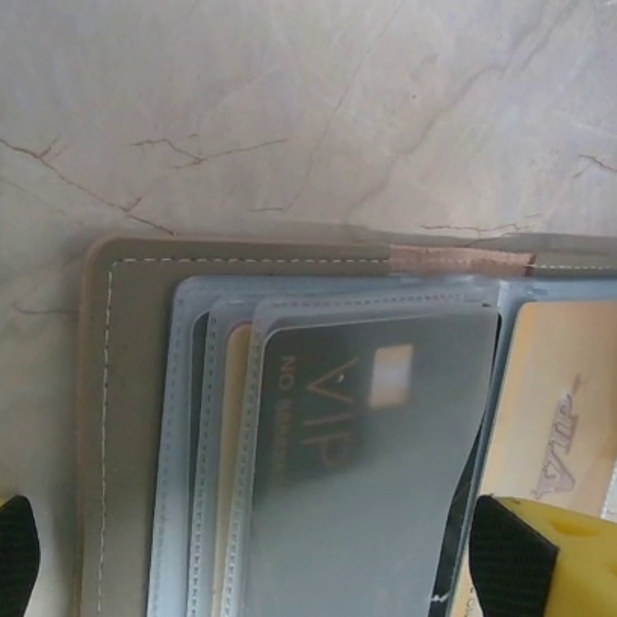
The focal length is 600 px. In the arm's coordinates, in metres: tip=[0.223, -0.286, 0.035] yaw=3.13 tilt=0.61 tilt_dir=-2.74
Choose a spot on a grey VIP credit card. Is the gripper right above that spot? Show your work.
Grey VIP credit card: at (362, 454)
Going straight down, the gripper lands at: (217, 498)
Gap right in the picture ≈ 0.029 m
Gap up in the picture ≈ 0.002 m
Picture right, in the arm's axes = (cos(yaw), sin(yaw)) = (cos(3.13), sin(3.13)) = (-1.000, 0.012)
Picture up, in the arm's axes = (-sin(yaw), cos(yaw)) = (-0.012, -1.000)
Move = gap right * picture right + gap up * picture up = 0.029 * (-1.000, 0.012) + 0.002 * (-0.012, -1.000) = (-0.029, -0.002) m
New position = tip + move = (0.223, -0.286) + (-0.029, -0.002) = (0.194, -0.288) m
Length of the move = sqrt((-0.029)^2 + (-0.002)^2) = 0.029 m
Lined up (within 0.02 m)? 0.029 >= 0.02, so no
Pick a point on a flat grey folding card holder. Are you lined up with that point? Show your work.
Flat grey folding card holder: at (129, 437)
Going straight down, the gripper lands at: (217, 498)
Gap right in the picture ≈ -0.013 m
Gap up in the picture ≈ 0.013 m
Picture right, in the arm's axes = (cos(yaw), sin(yaw)) = (cos(3.13), sin(3.13)) = (-1.000, 0.012)
Picture up, in the arm's axes = (-sin(yaw), cos(yaw)) = (-0.012, -1.000)
Move = gap right * picture right + gap up * picture up = -0.013 * (-1.000, 0.012) + 0.013 * (-0.012, -1.000) = (0.013, -0.013) m
New position = tip + move = (0.223, -0.286) + (0.013, -0.013) = (0.236, -0.299) m
Length of the move = sqrt(0.013^2 + (-0.013)^2) = 0.018 m
Lined up (within 0.02 m)? 0.018 < 0.02, so yes
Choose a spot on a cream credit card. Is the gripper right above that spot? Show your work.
Cream credit card: at (566, 392)
Going straight down, the gripper lands at: (217, 498)
Gap right in the picture ≈ 0.093 m
Gap up in the picture ≈ 0.002 m
Picture right, in the arm's axes = (cos(yaw), sin(yaw)) = (cos(3.13), sin(3.13)) = (-1.000, 0.012)
Picture up, in the arm's axes = (-sin(yaw), cos(yaw)) = (-0.012, -1.000)
Move = gap right * picture right + gap up * picture up = 0.093 * (-1.000, 0.012) + 0.002 * (-0.012, -1.000) = (-0.093, -0.001) m
New position = tip + move = (0.223, -0.286) + (-0.093, -0.001) = (0.130, -0.287) m
Length of the move = sqrt((-0.093)^2 + (-0.001)^2) = 0.093 m
Lined up (within 0.02 m)? 0.093 >= 0.02, so no
